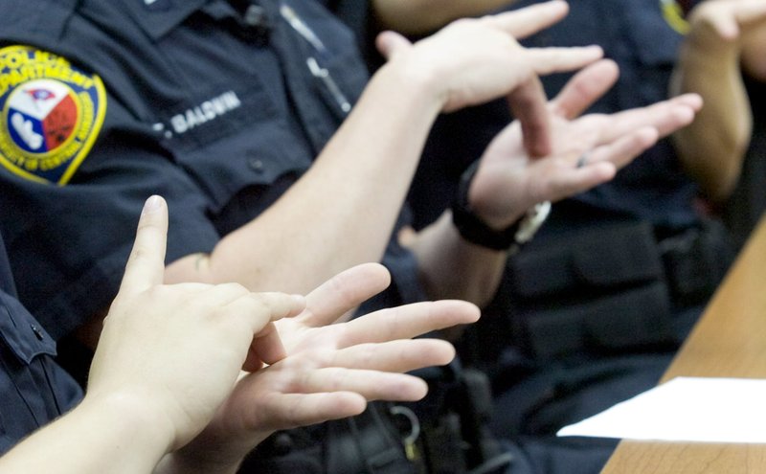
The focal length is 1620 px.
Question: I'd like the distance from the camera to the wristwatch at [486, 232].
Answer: ~1.41m.

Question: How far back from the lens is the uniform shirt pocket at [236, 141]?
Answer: ~1.21m.

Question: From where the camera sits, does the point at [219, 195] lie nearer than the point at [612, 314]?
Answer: Yes.

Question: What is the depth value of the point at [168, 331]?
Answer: ~0.86m.

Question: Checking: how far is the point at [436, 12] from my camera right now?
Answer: ~1.45m.

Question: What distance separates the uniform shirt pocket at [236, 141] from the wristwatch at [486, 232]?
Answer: ~0.29m.

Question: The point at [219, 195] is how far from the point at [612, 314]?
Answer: ~0.52m.

